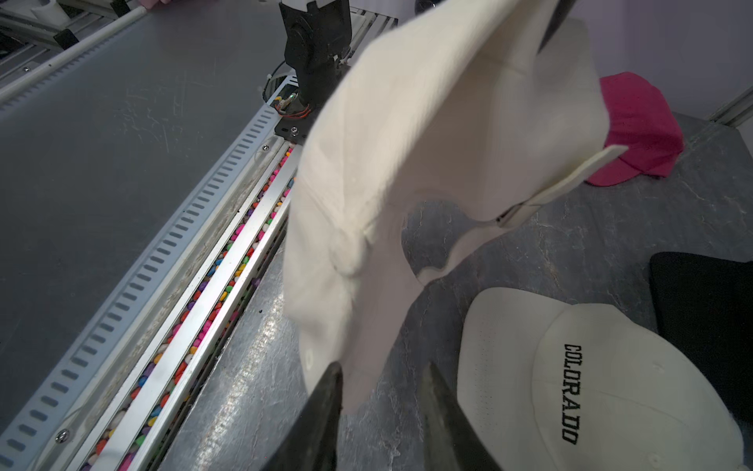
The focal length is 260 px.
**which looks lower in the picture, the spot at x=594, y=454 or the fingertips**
The spot at x=594, y=454 is lower in the picture.

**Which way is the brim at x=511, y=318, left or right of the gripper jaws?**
Right, judging by the image.

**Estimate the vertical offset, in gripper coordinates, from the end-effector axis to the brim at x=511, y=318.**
It's 139 mm down in the gripper's frame.

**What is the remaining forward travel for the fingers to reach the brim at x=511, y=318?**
About 175 mm.

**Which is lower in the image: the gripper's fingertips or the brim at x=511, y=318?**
The gripper's fingertips are lower in the image.

